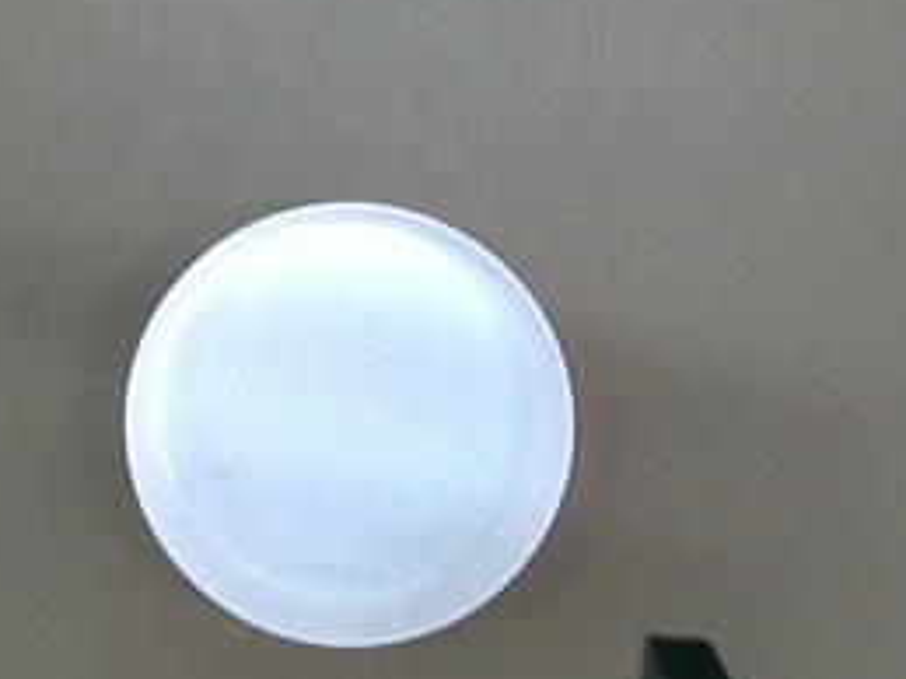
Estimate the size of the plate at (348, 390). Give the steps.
True span ≈ 18.4 cm
Opposite edges: (127, 425), (571, 425)
Span in pixels = 571 − 127 = 444 px
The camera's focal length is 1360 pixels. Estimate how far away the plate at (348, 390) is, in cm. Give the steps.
Depth = focal length × true span / span in pixels = 1360 × 18.4 / 444 = 56.4 cm
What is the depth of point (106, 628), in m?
0.58
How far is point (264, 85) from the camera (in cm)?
57.0
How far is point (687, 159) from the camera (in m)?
0.56
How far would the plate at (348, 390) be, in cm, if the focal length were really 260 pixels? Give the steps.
Depth = focal length × true span / span in pixels = 260 × 18.4 / 444 = 10.8 cm
